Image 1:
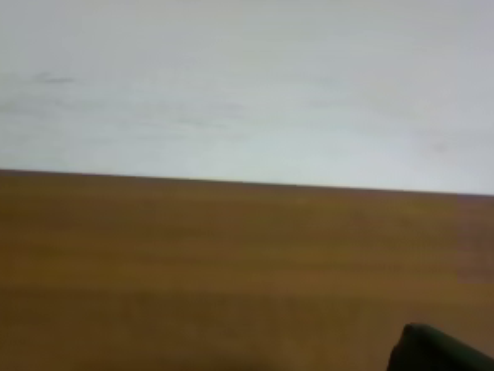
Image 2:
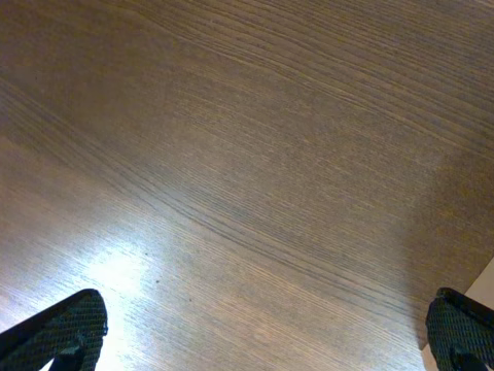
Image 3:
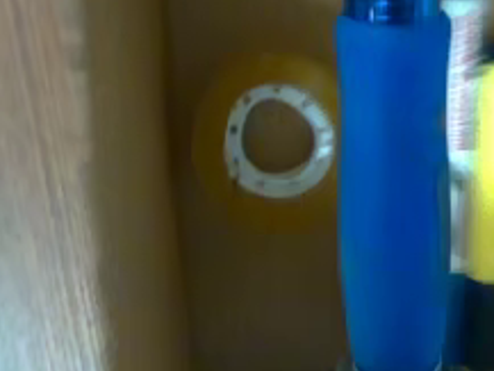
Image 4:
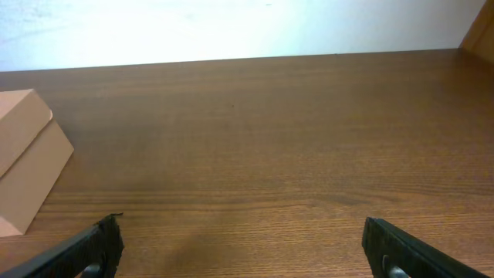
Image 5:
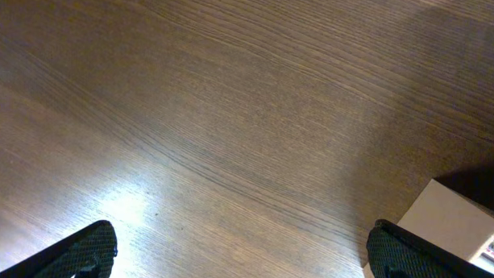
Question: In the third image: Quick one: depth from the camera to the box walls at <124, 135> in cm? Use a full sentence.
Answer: The distance from the camera to the box walls at <124, 135> is 18.8 cm.

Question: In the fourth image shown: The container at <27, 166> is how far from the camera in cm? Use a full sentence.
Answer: The container at <27, 166> has a depth from the camera of 27.3 cm.

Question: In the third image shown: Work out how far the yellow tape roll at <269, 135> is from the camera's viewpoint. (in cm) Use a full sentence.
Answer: The range from the camera to the yellow tape roll at <269, 135> is 24.6 cm.

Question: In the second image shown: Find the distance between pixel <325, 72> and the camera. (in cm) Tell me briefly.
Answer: In camera coordinates, pixel <325, 72> has a depth of 28.8 cm.

